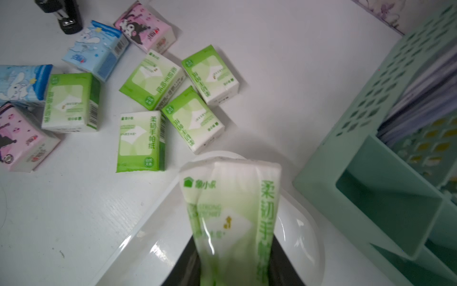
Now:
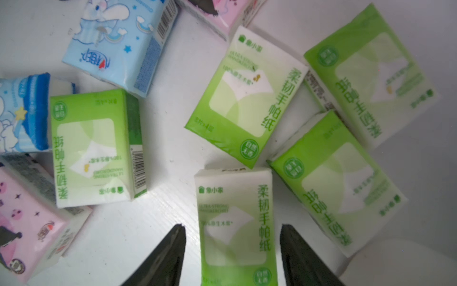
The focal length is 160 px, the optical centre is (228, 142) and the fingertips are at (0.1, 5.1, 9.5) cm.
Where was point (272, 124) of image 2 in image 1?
[161, 90]
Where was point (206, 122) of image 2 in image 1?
[129, 87]
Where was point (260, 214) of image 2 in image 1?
[150, 129]
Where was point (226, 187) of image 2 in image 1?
[135, 117]
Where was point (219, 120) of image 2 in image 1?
[135, 87]
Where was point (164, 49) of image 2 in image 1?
[119, 60]
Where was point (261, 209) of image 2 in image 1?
[151, 127]
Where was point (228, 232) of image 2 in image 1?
[133, 138]
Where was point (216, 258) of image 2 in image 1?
[125, 151]
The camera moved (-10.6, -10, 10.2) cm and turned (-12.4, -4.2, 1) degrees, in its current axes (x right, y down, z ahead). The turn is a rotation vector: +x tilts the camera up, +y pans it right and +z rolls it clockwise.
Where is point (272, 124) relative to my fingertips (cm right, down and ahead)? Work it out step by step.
In image 1: (161, 90)
Lens distortion: small
With the camera's turn undone = (161, 90) rotated by (12.4, 4.2, -1) degrees = (167, 52)
Parallax in x = 167 − 272 = -105 px
Pixels from centre = 167 − 228 = -61 px
Depth = (focal length × move right − pixels from centre × move ahead) / parallax = (160 × (-10.6) − (-61) × 10.2) / (-105) = (-1696 − (-622.2)) / (-105) = -1073.8 / (-105) = 10.2 cm
Right of the camera = (x − centre x) × depth / focal length = (272 − 228) × 10.2 / 160 = 2.8 cm
Down from the camera = (y − centre y) × depth / focal length = (124 − 142) × 10.2 / 160 = -1.1 cm
From the fingertips = (right, down, depth) − fingertips = (2.8, -1.1, 10.2) − (0.1, 5.1, 9.5) = (2.7, -6.2, 0.7) cm
Is that point where the fingertips would close? no
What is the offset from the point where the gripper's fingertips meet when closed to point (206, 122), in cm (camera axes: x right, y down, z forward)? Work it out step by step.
In image 1: (129, 87)
Lens distortion: small
With the camera's turn undone = (129, 87) rotated by (12.4, 4.2, -1) degrees = (134, 50)
Parallax in x = 134 − 206 = -72 px
Pixels from centre = 134 − 228 = -94 px
Depth = (focal length × move right − pixels from centre × move ahead) / parallax = (160 × (-10.6) − (-94) × 10.2) / (-72) = (-1696 − (-958.8)) / (-72) = -737.2 / (-72) = 10.2 cm
Right of the camera = (x − centre x) × depth / focal length = (206 − 228) × 10.2 / 160 = -1.4 cm
Down from the camera = (y − centre y) × depth / focal length = (122 − 142) × 10.2 / 160 = -1.3 cm
From the fingertips = (right, down, depth) − fingertips = (-1.4, -1.3, 10.2) − (0.1, 5.1, 9.5) = (-1.5, -6.4, 0.7) cm
Is that point where the fingertips would close? no
